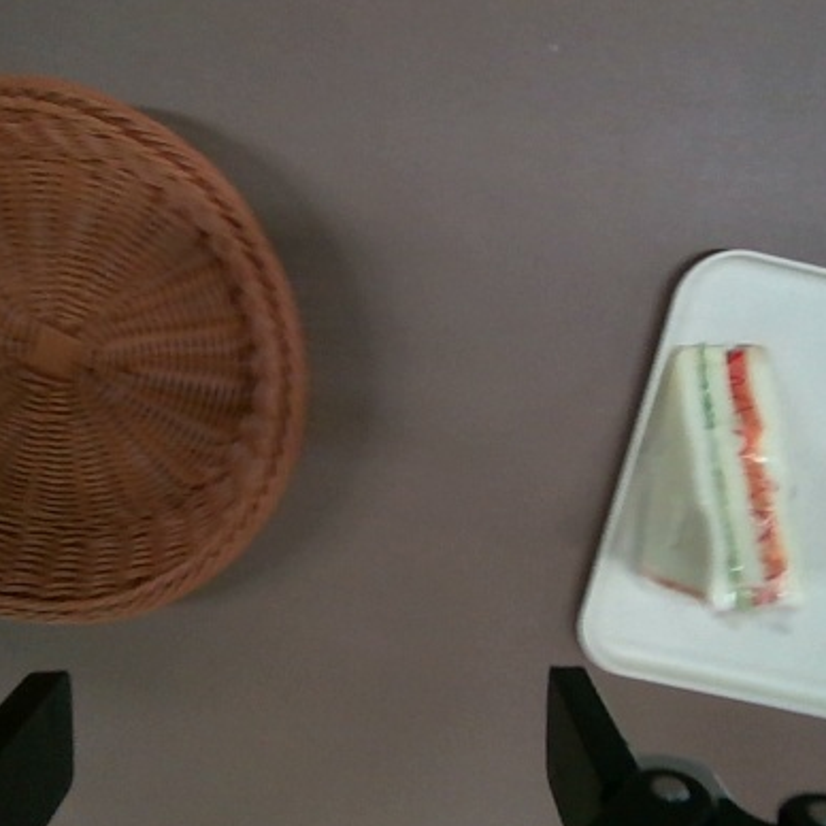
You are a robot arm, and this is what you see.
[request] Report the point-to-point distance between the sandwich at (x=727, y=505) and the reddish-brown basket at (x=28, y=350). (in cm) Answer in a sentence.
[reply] The distance from the sandwich at (x=727, y=505) to the reddish-brown basket at (x=28, y=350) is 39.0 centimetres.
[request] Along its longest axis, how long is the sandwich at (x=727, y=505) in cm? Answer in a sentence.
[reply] Judging from the image, the sandwich at (x=727, y=505) is about 14.4 centimetres long.
